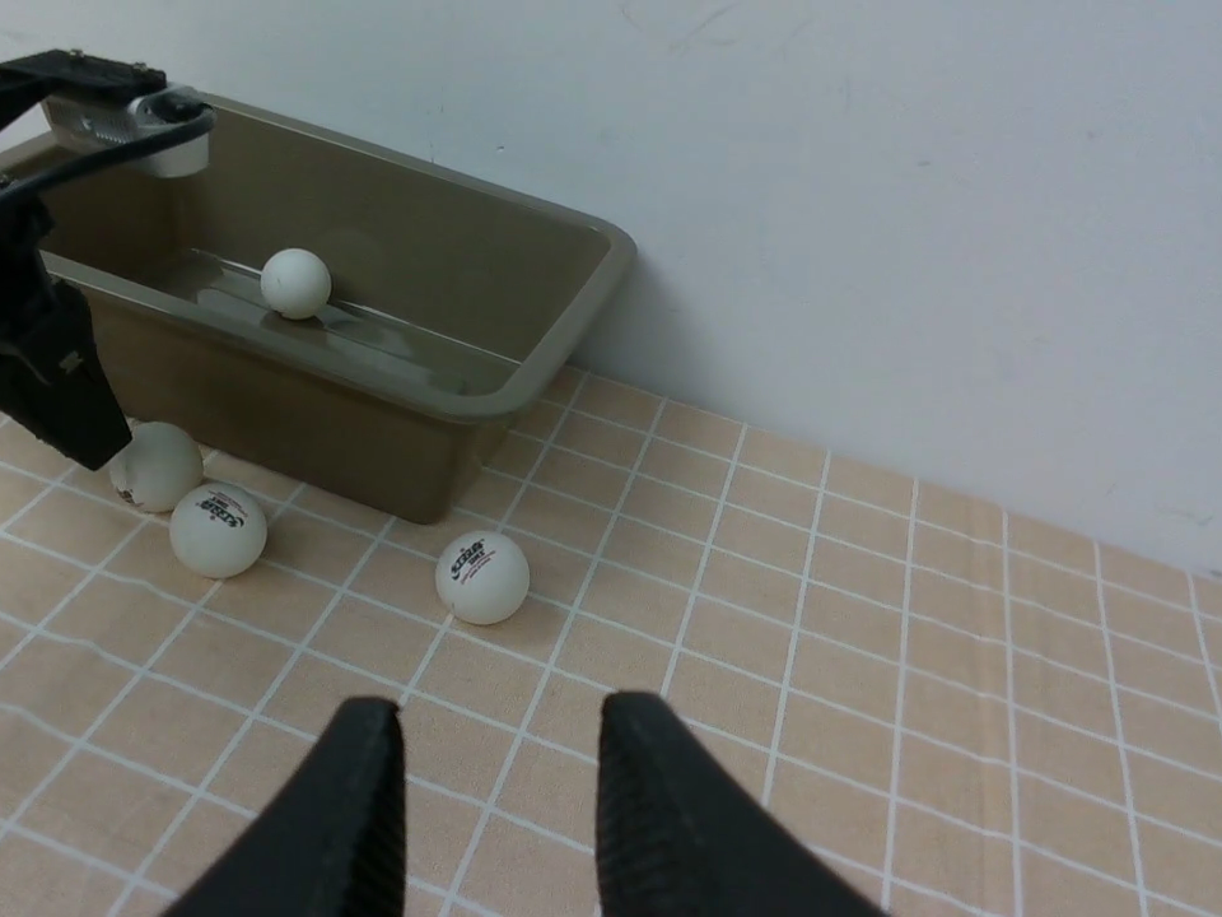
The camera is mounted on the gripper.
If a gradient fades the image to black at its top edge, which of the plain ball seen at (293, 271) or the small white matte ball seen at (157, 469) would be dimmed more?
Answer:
the plain ball
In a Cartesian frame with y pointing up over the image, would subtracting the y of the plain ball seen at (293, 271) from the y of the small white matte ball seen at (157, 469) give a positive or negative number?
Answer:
negative
